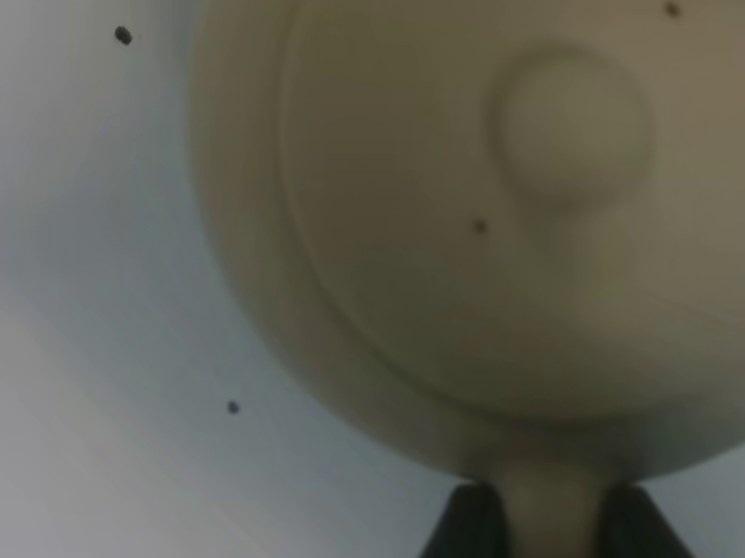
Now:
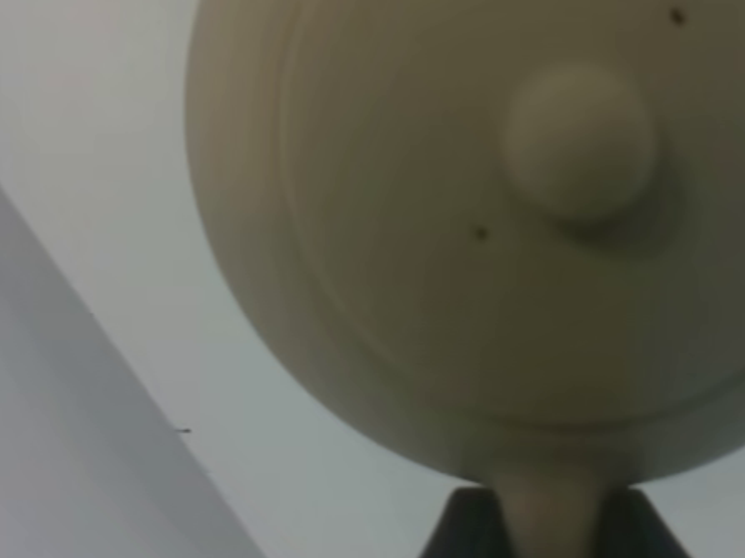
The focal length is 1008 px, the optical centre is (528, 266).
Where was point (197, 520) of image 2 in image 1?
out of view
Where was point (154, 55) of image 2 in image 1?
out of view
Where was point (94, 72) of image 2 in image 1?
out of view
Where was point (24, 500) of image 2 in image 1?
out of view
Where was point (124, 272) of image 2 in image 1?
out of view
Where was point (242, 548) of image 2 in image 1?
out of view
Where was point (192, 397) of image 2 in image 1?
out of view
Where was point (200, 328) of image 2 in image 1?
out of view
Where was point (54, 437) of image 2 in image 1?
out of view
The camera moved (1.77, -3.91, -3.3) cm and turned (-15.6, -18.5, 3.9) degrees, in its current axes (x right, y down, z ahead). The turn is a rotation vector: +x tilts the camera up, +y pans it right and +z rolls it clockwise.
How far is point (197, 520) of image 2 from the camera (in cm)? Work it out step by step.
Same point in image 1: out of view, so can't triangulate
Depth by eye ~ 37.5 cm
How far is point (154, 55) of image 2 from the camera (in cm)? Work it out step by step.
Same point in image 1: out of view, so can't triangulate
Depth by eye ~ 26.2 cm
